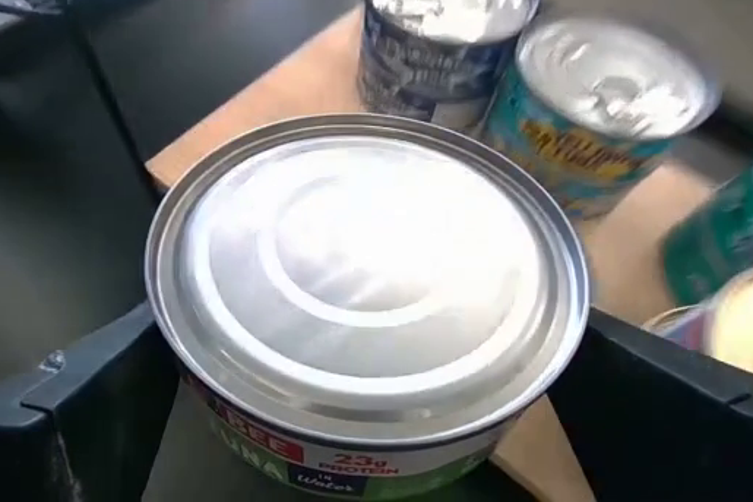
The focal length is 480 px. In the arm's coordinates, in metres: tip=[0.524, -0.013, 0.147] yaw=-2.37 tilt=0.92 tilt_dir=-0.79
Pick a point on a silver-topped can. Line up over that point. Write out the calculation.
Silver-topped can: at (366, 293)
Going straight down, the gripper lands at: (368, 319)
Gap right in the picture ≈ -0.002 m
Gap up in the picture ≈ -0.004 m
Picture right, in the arm's axes = (cos(yaw), sin(yaw)) = (cos(-2.37), sin(-2.37)) = (-0.717, -0.697)
Picture up, in the arm's axes = (-sin(yaw), cos(yaw)) = (0.697, -0.717)
Move = gap right * picture right + gap up * picture up = -0.002 * (-0.717, -0.697) + (-0.004) * (0.697, -0.717) = (-0.001, 0.004) m
Target = tip + move = (0.524, -0.013) + (-0.001, 0.004) = (0.523, -0.009) m
Length of the move = sqrt((-0.001)^2 + 0.004^2) = 0.004 m
Lined up to begin with (within 0.02 m)? 0.004 < 0.02, so yes
